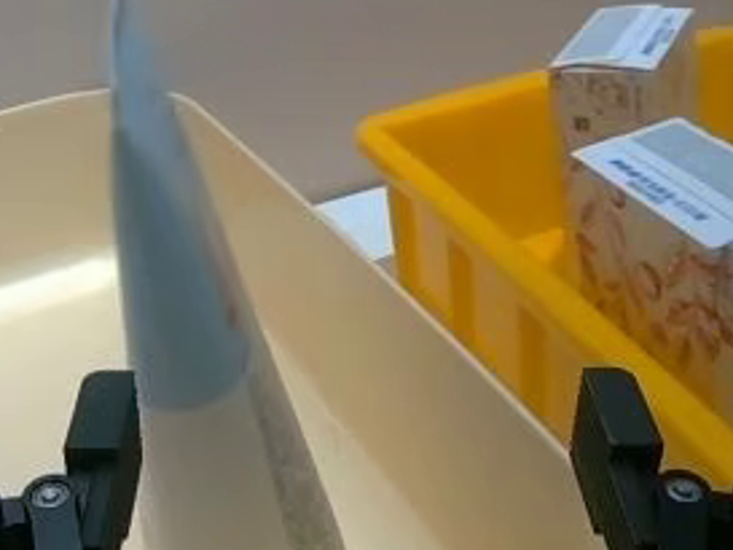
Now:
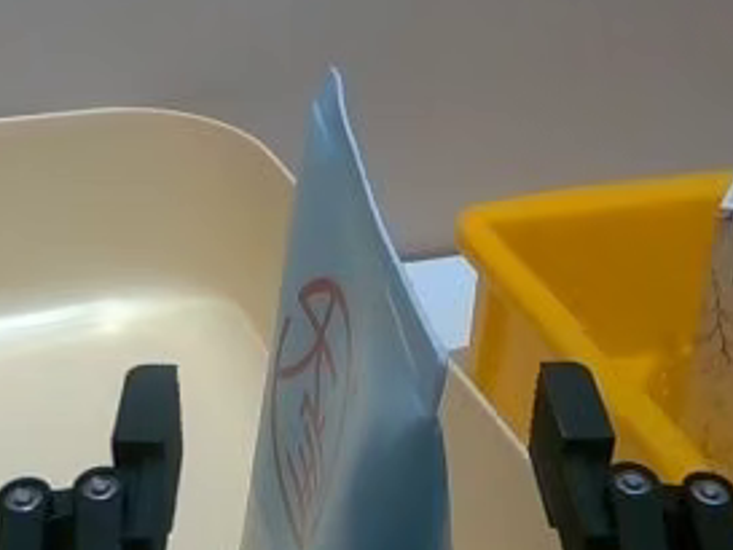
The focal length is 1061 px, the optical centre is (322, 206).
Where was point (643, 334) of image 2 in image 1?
[541, 216]
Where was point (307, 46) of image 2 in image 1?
[221, 18]
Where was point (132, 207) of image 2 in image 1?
[98, 179]
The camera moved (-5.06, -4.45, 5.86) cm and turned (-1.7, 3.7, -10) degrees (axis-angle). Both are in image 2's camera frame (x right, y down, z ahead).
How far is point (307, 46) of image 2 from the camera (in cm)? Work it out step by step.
In image 1: (221, 18)
Lens distortion: small
Corrected for the turn = (221, 18) rotated by (1.7, -3.7, 10) degrees = (188, -37)
Parallax in x = 188 - 307 = -119 px
Pixels from centre = 188 - 322 = -134 px
Depth = (focal length · move right - pixels from centre · move ahead) / parallax = (1061 · (-5.06) - (-134) · 5.86) / (-119) = (-5368.66 - (-785.24)) / (-119) = -4583.42 / (-119) = 38.5 cm
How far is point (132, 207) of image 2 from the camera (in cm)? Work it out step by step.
In image 1: (98, 179)
Lens distortion: small
Corrected for the turn = (98, 179) rotated by (1.7, -3.7, 10) degrees = (36, 102)
Parallax in y = 102 - 207 = -105 px
Pixels from centre = 102 - 206 = -104 px
Depth = (focal length · move down - pixels from centre · move ahead) / parallax = (1061 · (-4.45) - (-104) · 5.86) / (-105) = (-4721.45 - (-609.44)) / (-105) = -4112.01 / (-105) = 39.2 cm
